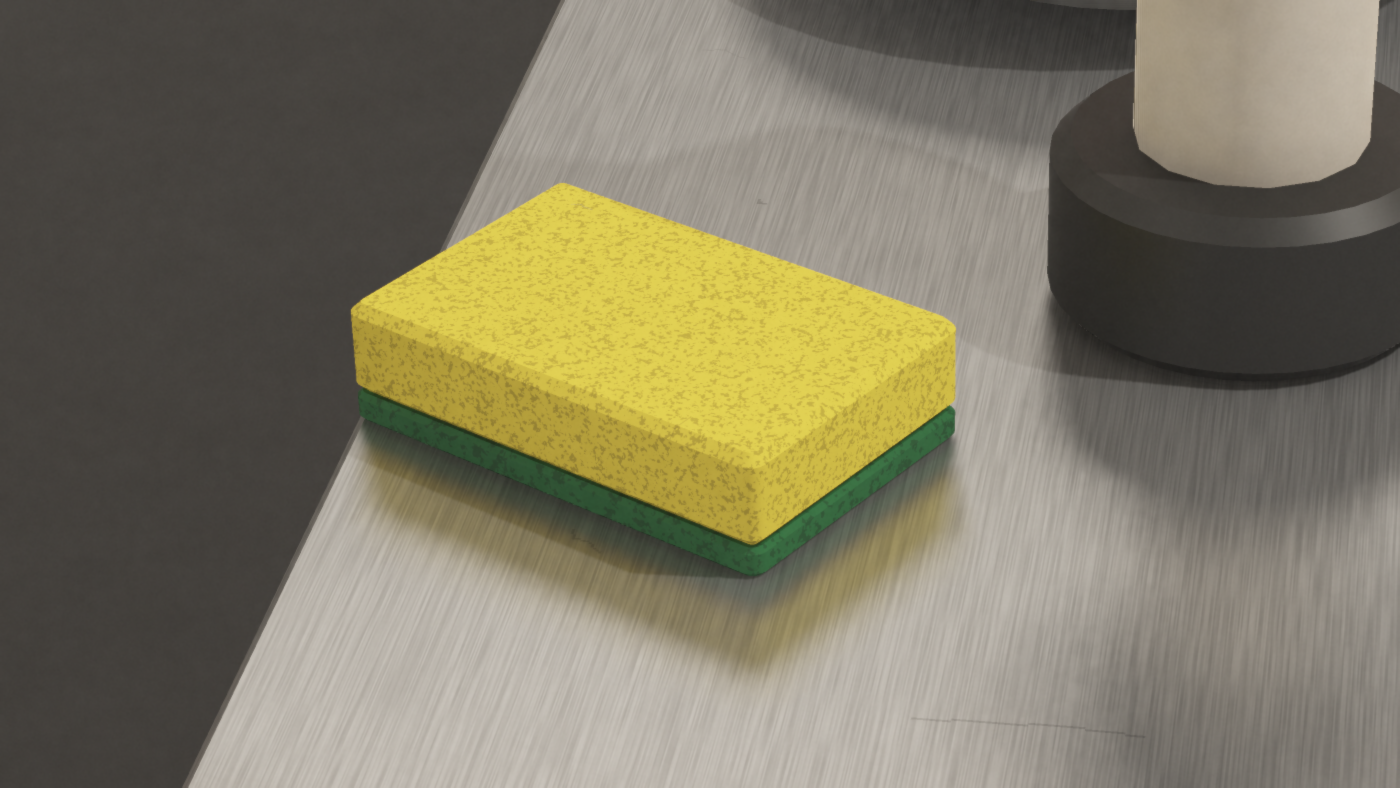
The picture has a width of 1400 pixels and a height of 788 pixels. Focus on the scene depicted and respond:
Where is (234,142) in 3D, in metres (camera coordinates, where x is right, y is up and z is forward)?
(-0.295, 0.159, 2.508)

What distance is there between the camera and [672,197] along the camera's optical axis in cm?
82.1

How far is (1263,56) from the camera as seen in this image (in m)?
0.729

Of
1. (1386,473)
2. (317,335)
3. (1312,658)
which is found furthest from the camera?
(317,335)

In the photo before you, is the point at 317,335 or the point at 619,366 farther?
the point at 317,335

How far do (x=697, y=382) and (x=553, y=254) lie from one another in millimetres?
56

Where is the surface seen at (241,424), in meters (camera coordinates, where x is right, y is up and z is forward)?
(-0.256, -0.017, 2.210)

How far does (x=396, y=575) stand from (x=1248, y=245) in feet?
0.553

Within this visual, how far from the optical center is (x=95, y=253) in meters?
2.387

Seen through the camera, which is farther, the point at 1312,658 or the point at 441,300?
the point at 441,300

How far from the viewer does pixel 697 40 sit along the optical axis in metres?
0.884

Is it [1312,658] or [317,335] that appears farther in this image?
[317,335]

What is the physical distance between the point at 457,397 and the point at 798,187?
0.125m

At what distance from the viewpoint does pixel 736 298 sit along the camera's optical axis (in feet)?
2.403

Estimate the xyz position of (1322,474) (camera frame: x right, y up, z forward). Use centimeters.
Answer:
(11.3, -1.5, 72.1)

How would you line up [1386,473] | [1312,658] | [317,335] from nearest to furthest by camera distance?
[1312,658] < [1386,473] < [317,335]

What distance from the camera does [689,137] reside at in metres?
0.844

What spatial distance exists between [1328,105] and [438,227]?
168.9 cm

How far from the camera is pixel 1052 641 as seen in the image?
677 mm

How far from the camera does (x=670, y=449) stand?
69.5 centimetres

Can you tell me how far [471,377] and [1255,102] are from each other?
154 mm

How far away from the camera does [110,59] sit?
2617mm

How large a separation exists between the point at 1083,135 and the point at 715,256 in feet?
0.251
